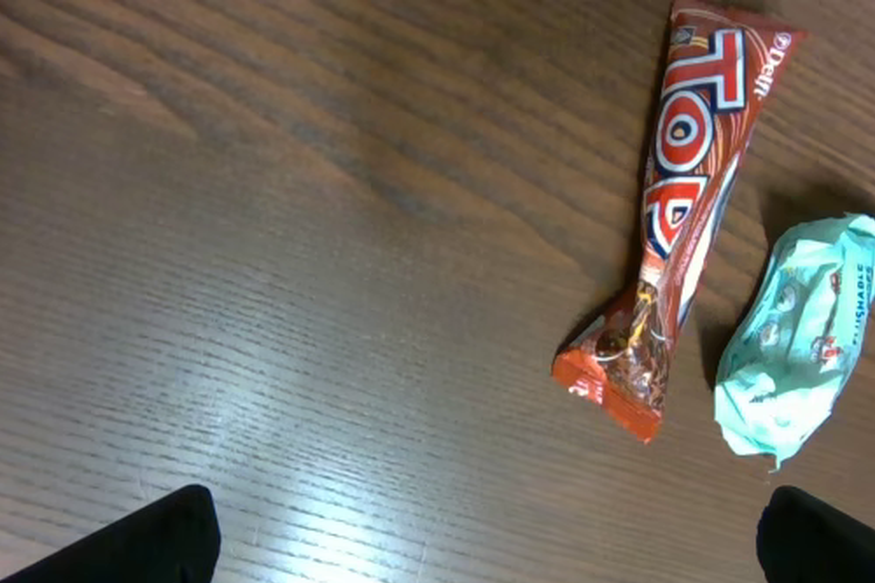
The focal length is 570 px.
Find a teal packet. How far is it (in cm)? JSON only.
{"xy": [788, 361], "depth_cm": 24.2}
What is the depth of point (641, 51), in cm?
23.7
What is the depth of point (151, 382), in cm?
22.9
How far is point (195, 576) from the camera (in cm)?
8.9
